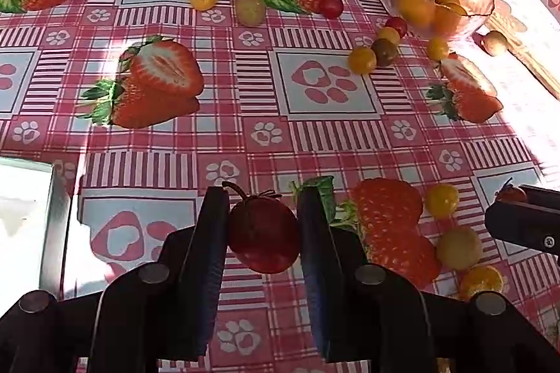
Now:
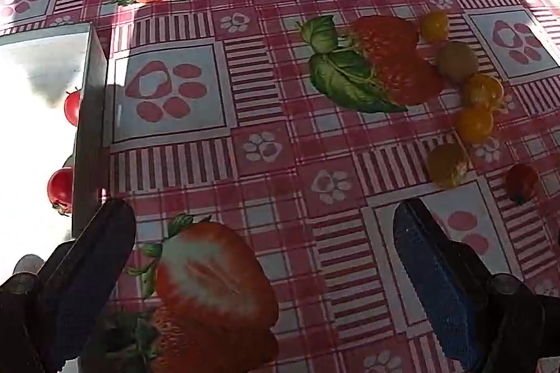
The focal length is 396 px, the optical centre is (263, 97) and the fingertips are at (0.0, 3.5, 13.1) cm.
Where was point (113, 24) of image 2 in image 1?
[84, 148]
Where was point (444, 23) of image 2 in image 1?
[453, 199]
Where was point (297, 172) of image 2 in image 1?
[274, 367]
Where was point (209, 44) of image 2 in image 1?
[190, 199]
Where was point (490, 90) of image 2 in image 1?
[488, 283]
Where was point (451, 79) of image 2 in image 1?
[449, 266]
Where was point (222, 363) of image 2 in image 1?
out of view
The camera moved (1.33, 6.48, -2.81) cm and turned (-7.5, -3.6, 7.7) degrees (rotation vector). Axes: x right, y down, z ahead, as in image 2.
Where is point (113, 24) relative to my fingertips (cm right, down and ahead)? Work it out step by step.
In image 1: (84, 148)
Lens distortion: too large to triangulate
Depth ≈ 25.7 cm
Right of the camera ≈ -10.4 cm
Down from the camera ≈ -5.0 cm
Offset = (right, down, depth) - fingertips = (-10.4, -5.0, 25.7) - (0.0, 3.5, 13.1) = (-10.4, -8.5, 12.6) cm
Is that point where the fingertips would close? no
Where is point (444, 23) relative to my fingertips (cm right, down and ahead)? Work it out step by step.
In image 1: (453, 199)
Lens distortion: too large to triangulate
Depth ≈ 23.6 cm
Right of the camera ≈ 11.8 cm
Down from the camera ≈ -4.8 cm
Offset = (right, down, depth) - fingertips = (11.8, -4.8, 23.6) - (0.0, 3.5, 13.1) = (11.8, -8.3, 10.5) cm
Is that point where the fingertips would close? no
